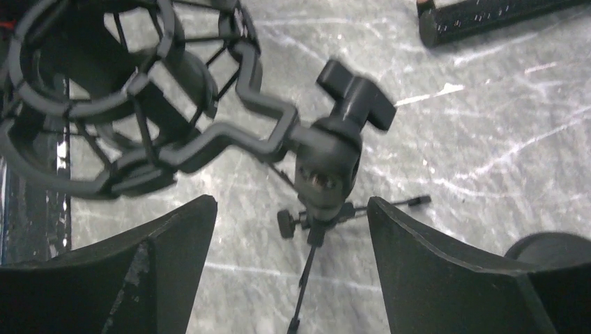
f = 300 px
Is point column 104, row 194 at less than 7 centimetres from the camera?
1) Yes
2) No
2)
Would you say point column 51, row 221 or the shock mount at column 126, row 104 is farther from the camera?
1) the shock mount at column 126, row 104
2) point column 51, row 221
2)
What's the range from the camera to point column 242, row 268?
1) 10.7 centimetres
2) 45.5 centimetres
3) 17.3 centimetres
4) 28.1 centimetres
4)
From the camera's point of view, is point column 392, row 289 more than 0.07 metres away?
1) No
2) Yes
2)
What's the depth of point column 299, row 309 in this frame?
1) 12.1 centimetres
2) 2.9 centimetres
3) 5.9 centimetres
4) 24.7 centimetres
4)
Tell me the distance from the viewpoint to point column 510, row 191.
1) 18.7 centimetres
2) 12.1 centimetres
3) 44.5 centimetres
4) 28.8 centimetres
4)
